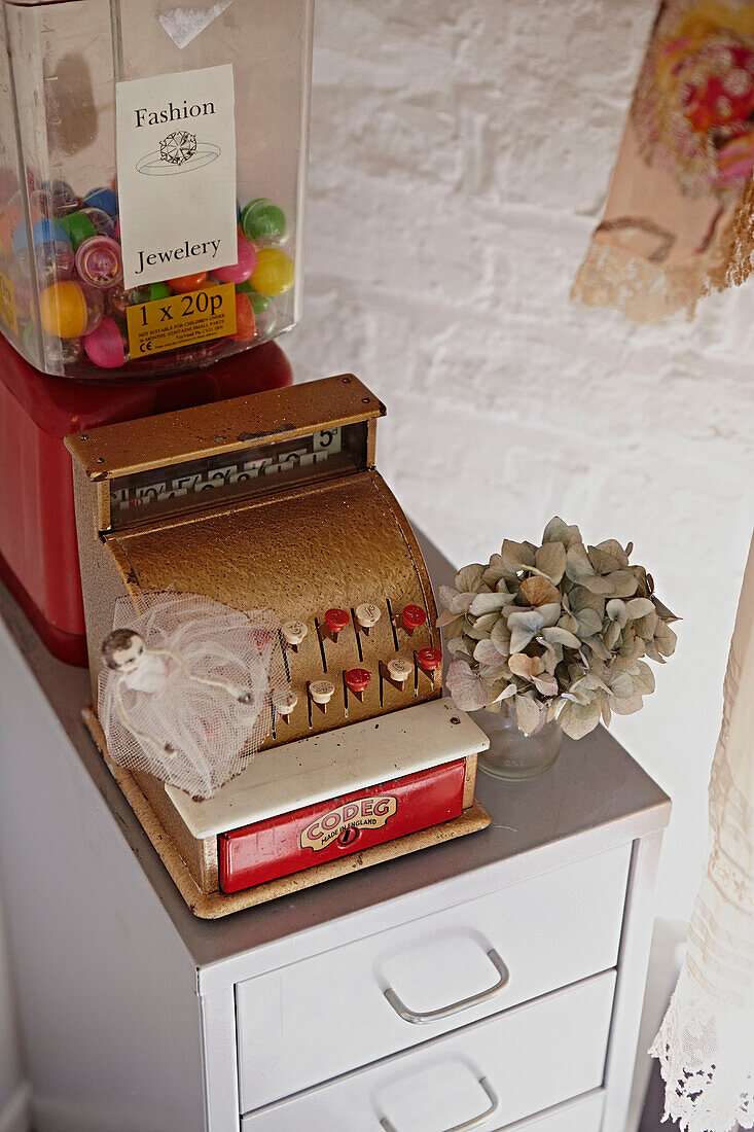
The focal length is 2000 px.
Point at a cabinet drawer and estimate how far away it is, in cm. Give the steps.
Pixel: (427, 977)
Edge pixels: (240, 1055), (623, 892)
Size in the image = sqrt((623 - 240)^2 + (1055 - 892)^2) = 416 px
True size ≈ 26.1 cm
Depth = focal length * true size / size in the image = 2000 * 26.1 / 416 = 125.5 cm
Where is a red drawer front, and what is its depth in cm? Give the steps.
Pixel: (338, 826)
Edge pixels: (221, 868), (463, 781)
Size in the image = sqrt((463 - 221)^2 + (868 - 781)^2) = 257 px
True size ≈ 15.3 cm
Depth = focal length * true size / size in the image = 2000 * 15.3 / 257 = 119.1 cm
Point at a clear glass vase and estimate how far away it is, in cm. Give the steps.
Pixel: (518, 747)
Edge pixels: (481, 754), (560, 748)
Size in the image = sqrt((560 - 481)^2 + (754 - 748)^2) = 79 px
True size ≈ 5.0 cm
Depth = focal length * true size / size in the image = 2000 * 5.0 / 79 = 126.6 cm
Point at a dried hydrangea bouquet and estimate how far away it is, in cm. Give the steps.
Pixel: (552, 642)
Edge pixels: (480, 762), (630, 544)
Size in the image = sqrt((630 - 480)^2 + (762 - 544)^2) = 265 px
True size ≈ 15.5 cm
Depth = focal length * true size / size in the image = 2000 * 15.5 / 265 = 117.0 cm
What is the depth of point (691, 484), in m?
1.643
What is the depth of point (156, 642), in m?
1.141
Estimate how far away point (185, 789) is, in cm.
114.4
